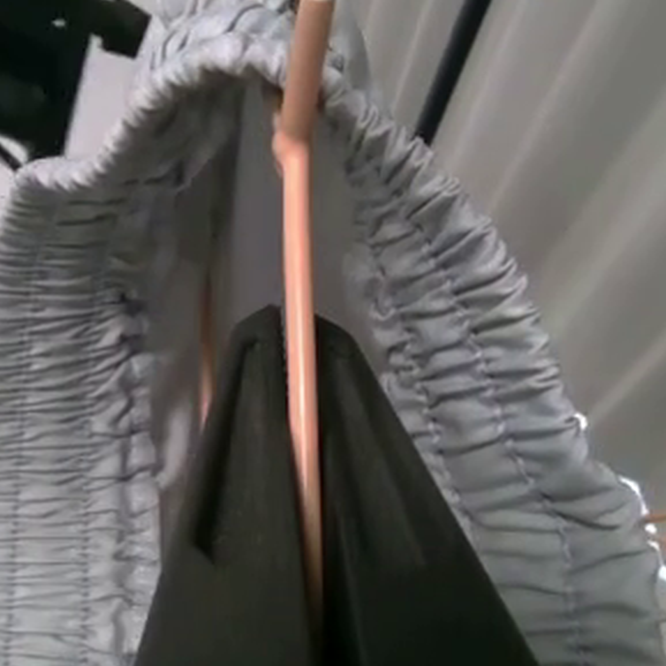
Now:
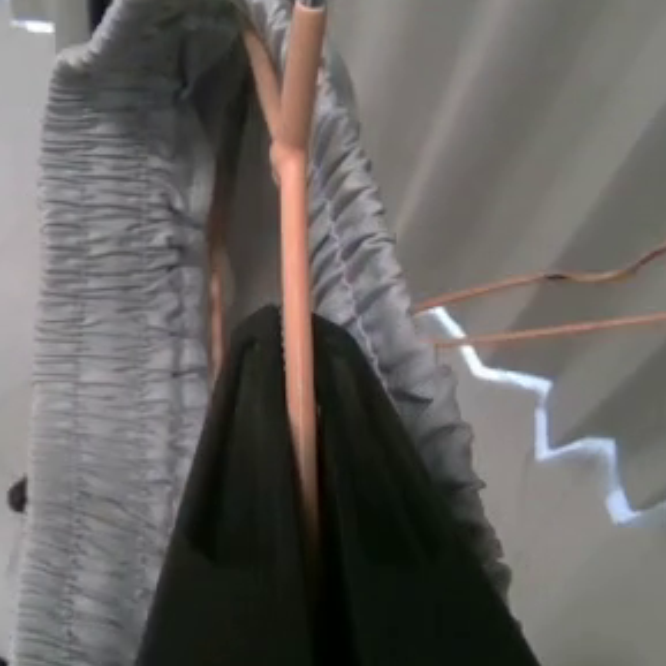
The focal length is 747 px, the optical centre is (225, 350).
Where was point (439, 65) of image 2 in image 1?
out of view
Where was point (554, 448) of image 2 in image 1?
out of view
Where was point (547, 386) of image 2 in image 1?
out of view
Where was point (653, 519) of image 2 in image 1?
out of view
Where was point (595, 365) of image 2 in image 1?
out of view
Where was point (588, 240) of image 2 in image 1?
out of view
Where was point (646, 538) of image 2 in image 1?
out of view
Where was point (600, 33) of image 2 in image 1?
out of view
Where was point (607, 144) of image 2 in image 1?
out of view
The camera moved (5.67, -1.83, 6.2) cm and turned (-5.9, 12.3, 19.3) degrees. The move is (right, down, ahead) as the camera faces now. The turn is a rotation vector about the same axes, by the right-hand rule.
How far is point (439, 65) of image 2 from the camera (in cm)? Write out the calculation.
Match in image 1: out of view, so can't triangulate
Estimated depth ≈ 112.7 cm
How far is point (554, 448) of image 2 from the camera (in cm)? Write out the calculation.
Match in image 1: out of view, so can't triangulate
Estimated depth ≈ 134.8 cm
